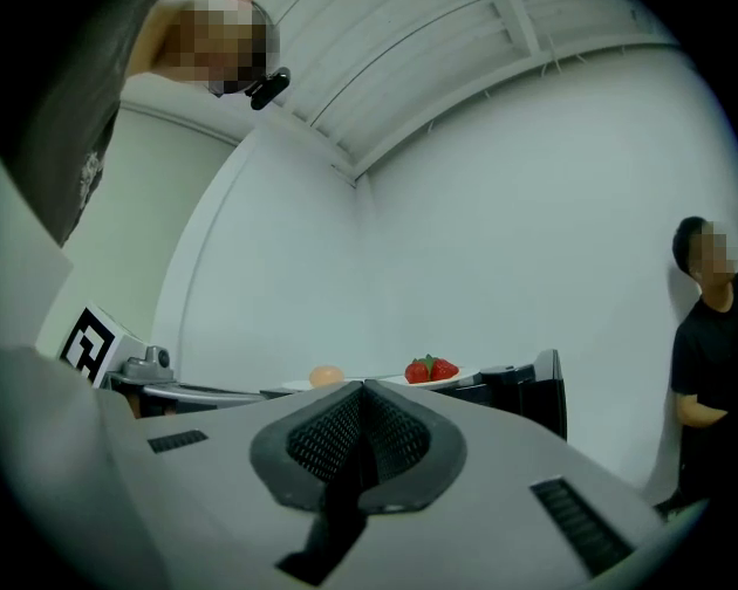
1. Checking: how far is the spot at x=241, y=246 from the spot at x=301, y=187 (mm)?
The distance is about 620 mm.
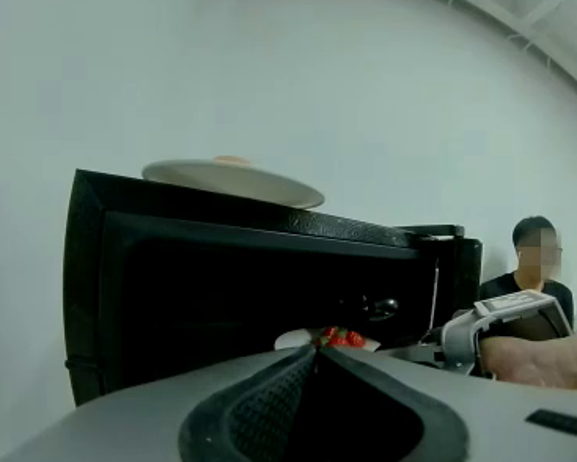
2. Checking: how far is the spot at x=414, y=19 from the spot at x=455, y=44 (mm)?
The distance is about 283 mm.
